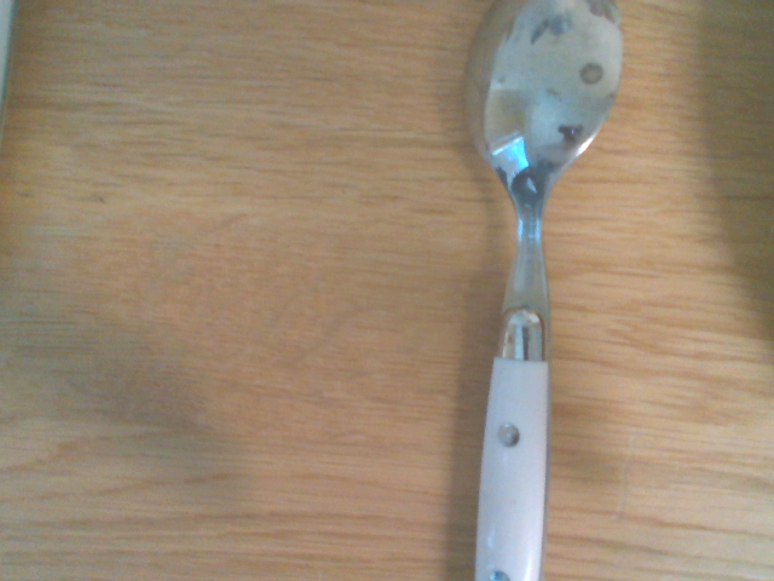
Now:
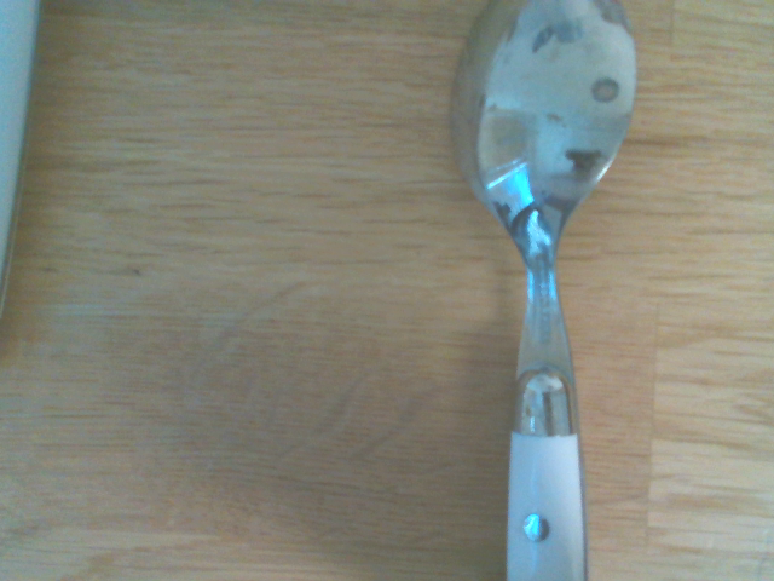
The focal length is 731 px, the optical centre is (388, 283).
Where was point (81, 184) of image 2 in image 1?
[54, 122]
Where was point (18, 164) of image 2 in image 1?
[0, 102]
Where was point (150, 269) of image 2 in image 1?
[112, 197]
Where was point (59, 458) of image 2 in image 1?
[33, 357]
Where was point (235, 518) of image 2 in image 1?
[182, 413]
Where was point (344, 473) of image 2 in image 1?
[277, 378]
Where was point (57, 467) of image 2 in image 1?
[31, 366]
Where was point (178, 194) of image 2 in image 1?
[137, 133]
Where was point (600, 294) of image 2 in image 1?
[501, 231]
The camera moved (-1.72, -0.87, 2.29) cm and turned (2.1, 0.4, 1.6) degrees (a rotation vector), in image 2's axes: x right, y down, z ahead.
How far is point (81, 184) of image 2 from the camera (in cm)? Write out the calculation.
In image 1: (54, 122)
Lens distortion: small
With the camera's turn undone = (54, 122) rotated by (-2.1, -0.4, -1.6) degrees = (46, 159)
Shift in x = 46 - 81 = -35 px
Pixels from centre = 46 - 388 = -342 px
Depth = (focal length * move right - pixels from centre * move ahead) / shift = (731 * (-1.72) - (-342) * 2.29) / (-35) = (-1257.32 - (-783.18)) / (-35) = -474.14 / (-35) = 13.5 cm
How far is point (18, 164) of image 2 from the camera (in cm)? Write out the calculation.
In image 1: (0, 102)
Lens distortion: small
With the camera's turn undone = (0, 102) rotated by (-2.1, -0.4, -1.6) degrees = (-8, 140)
Shift in x = -8 - 18 = -26 px
Pixels from centre = -8 - 388 = -396 px
Depth = (focal length * move right - pixels from centre * move ahead) / shift = (731 * (-1.72) - (-396) * 2.29) / (-26) = (-1257.32 - (-906.84)) / (-26) = -350.48 / (-26) = 13.5 cm
